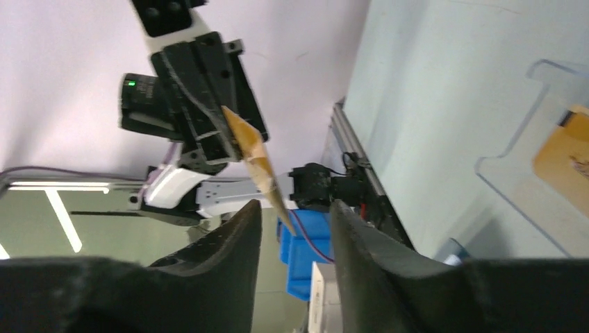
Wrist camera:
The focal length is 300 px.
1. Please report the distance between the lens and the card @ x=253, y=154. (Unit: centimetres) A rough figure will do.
I'd estimate 18 cm.
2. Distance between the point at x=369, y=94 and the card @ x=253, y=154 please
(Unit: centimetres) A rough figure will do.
Straight line: 49 cm.
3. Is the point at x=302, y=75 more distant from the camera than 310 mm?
Yep
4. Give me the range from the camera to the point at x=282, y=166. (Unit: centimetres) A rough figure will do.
Its depth is about 97 cm.
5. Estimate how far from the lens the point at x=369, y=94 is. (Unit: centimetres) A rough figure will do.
The depth is 62 cm.
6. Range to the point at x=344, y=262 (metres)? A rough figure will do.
Around 0.09 m.
